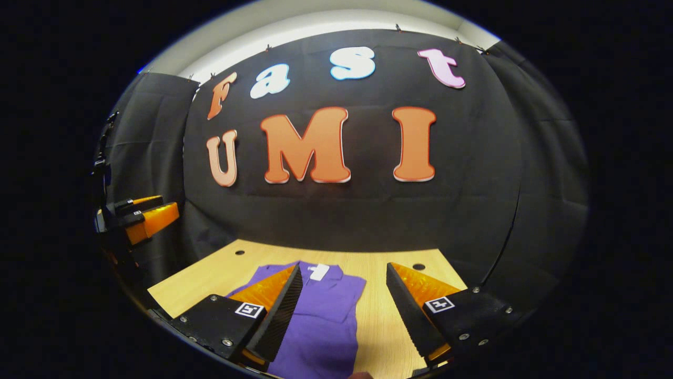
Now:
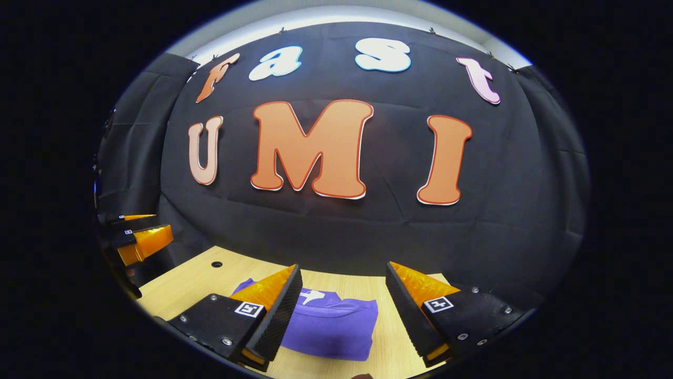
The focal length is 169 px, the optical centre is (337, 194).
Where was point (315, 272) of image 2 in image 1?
[322, 251]
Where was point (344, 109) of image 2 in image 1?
[326, 115]
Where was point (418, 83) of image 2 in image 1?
[383, 83]
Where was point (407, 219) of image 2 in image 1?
[390, 196]
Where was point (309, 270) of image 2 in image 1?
[317, 250]
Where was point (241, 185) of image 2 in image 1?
[257, 181]
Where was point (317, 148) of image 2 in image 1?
[310, 146]
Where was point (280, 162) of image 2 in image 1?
[285, 160]
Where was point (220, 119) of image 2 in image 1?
[234, 132]
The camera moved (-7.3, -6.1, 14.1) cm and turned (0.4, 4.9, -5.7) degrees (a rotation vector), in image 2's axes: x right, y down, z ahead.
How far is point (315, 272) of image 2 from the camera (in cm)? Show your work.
Same point in image 1: (322, 251)
Lens distortion: too large to triangulate
Depth ≈ 62.7 cm
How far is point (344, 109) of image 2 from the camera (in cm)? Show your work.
Same point in image 1: (326, 115)
Lens distortion: too large to triangulate
Depth ≈ 40.7 cm
